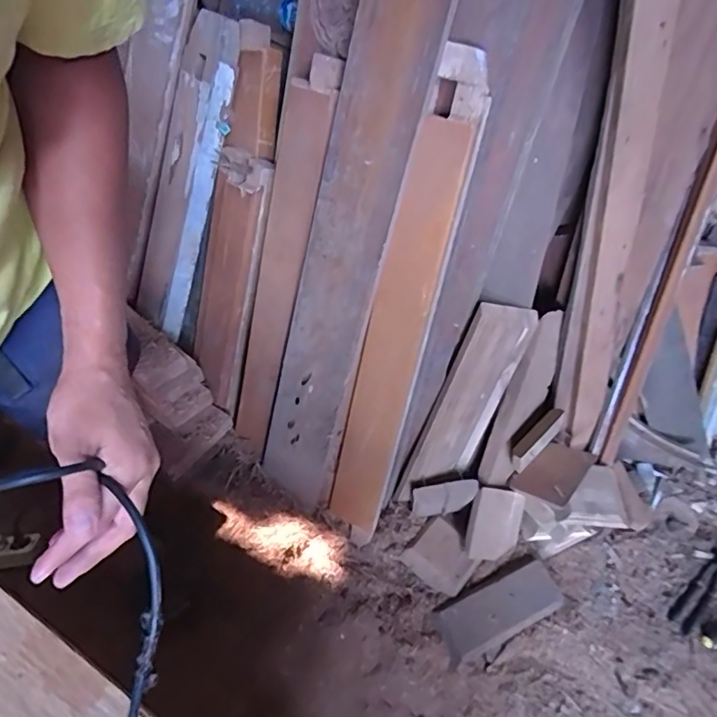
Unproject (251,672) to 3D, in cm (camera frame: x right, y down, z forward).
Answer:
(-20.5, 60.2, 103.7)

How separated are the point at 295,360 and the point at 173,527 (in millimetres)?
459

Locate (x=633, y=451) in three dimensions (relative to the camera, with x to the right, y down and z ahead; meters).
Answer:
(0.647, 0.219, 1.237)

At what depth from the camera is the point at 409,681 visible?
101.6 centimetres

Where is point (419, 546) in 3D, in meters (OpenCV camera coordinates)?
(0.131, 0.400, 1.136)

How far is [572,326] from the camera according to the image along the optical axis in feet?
3.371

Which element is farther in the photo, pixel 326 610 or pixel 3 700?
pixel 326 610

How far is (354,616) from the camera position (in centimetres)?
106.0

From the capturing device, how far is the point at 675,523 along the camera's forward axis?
1.202m

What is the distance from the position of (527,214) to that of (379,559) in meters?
0.758

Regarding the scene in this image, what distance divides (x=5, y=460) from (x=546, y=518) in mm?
1164

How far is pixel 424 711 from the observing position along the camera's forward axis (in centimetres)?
100.0

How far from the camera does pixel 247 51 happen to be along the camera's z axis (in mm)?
1041

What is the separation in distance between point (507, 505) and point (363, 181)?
0.752 meters

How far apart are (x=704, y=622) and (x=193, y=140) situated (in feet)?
4.788

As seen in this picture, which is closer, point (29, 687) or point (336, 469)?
point (29, 687)

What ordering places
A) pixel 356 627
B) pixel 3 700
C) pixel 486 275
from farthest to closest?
1. pixel 356 627
2. pixel 486 275
3. pixel 3 700

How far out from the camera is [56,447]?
1.262ft

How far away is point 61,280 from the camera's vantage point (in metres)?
0.414

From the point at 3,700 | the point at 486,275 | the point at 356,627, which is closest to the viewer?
the point at 3,700

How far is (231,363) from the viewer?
47.24 inches

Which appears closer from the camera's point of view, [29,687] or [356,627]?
[29,687]

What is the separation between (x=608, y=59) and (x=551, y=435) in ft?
2.169
